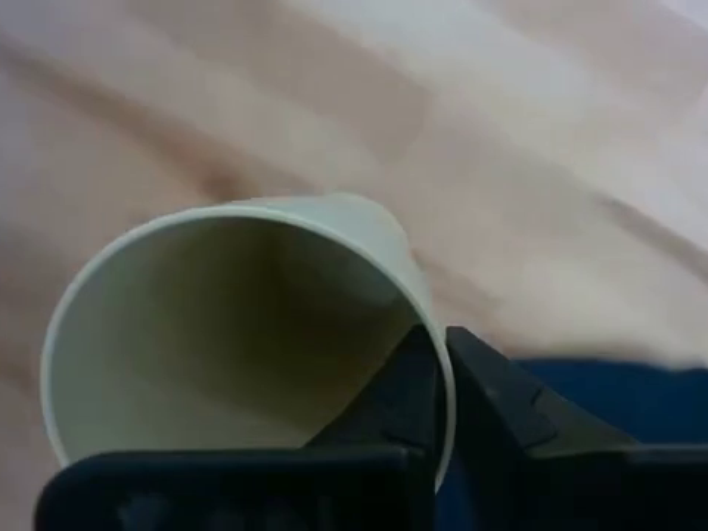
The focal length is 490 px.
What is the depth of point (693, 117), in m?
0.236
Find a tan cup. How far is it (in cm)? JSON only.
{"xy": [236, 314], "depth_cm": 16.9}
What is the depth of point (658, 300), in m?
0.251
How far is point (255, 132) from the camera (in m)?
0.249
